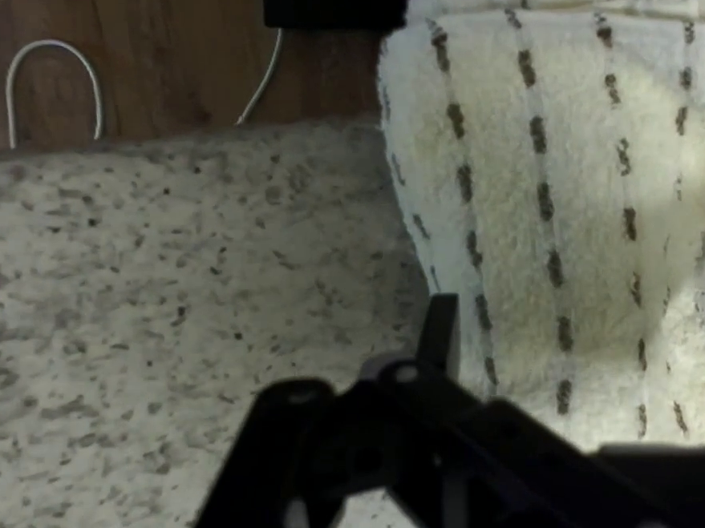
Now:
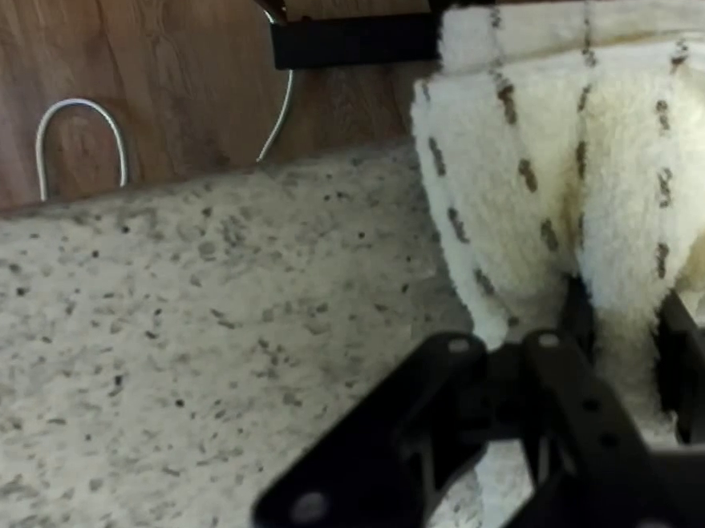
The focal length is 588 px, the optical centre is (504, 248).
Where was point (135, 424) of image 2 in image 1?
[194, 353]
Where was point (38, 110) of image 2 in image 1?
[11, 48]
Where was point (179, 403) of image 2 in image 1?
[237, 336]
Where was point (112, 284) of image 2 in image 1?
[180, 221]
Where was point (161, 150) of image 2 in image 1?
[140, 100]
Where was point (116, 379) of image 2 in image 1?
[179, 310]
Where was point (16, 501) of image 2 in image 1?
[76, 420]
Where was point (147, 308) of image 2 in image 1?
[212, 245]
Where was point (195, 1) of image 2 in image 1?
out of view
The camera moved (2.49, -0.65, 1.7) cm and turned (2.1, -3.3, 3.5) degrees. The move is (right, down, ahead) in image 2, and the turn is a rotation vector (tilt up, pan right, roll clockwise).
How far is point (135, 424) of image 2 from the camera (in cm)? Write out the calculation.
Same point in image 1: (194, 353)
Lens distortion: small
Without the rotation = (194, 353) rotated by (-2.1, 3.3, -3.5) degrees = (241, 390)
Shift in x = 241 − 135 = 106 px
Pixels from centre = 241 − 504 = -263 px
Depth = (focal length × move right − pixels from centre × move ahead) / shift = (588 × 2.49 − (-263) × 1.7) / 106 = (1464.12 − (-447.1)) / 106 = 1911.22 / 106 = 18.0 cm
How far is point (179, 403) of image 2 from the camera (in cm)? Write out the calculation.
Same point in image 1: (237, 336)
Lens distortion: small
Without the rotation = (237, 336) rotated by (-2.1, 3.3, -3.5) degrees = (282, 371)
Shift in x = 282 − 179 = 103 px
Pixels from centre = 282 − 504 = -222 px
Depth = (focal length × move right − pixels from centre × move ahead) / shift = (588 × 2.49 − (-222) × 1.7) / 103 = (1464.12 − (-377.4)) / 103 = 1841.52 / 103 = 17.9 cm
